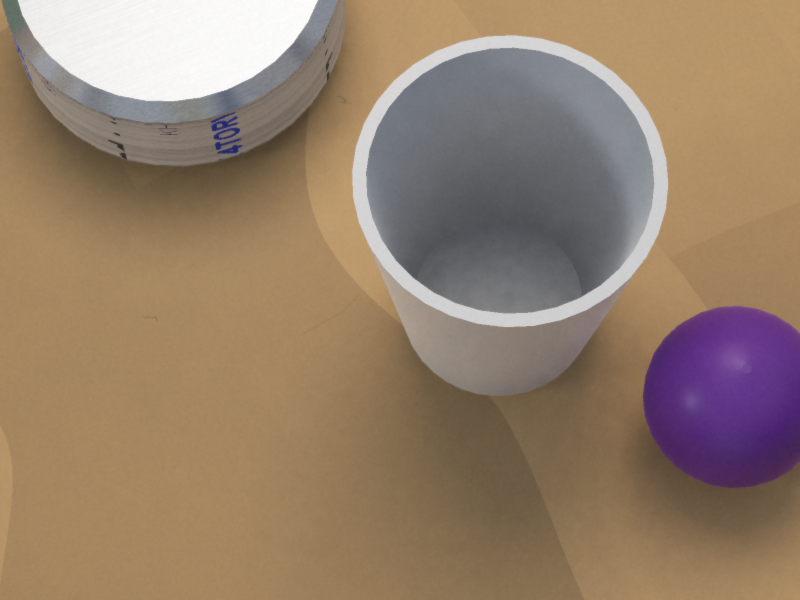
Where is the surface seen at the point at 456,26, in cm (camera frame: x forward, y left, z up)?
(59.6, -1.5, 7.1)

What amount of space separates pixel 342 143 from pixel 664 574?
0.448ft

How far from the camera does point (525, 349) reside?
1.663ft

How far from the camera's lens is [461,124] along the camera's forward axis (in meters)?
0.529

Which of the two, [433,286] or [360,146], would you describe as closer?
[360,146]

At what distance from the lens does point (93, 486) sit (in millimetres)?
555

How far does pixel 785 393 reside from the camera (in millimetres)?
520

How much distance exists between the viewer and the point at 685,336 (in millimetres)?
530

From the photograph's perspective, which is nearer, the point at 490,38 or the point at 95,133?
the point at 490,38

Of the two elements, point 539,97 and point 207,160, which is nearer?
point 539,97

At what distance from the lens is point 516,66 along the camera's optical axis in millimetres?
511

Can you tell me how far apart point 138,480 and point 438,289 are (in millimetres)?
87

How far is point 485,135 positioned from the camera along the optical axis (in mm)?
537

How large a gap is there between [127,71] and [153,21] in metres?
0.015

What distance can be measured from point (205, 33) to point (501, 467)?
0.419 feet

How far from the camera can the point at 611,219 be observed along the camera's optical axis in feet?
1.746

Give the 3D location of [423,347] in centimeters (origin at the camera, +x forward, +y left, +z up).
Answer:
(54.1, -0.6, -1.1)
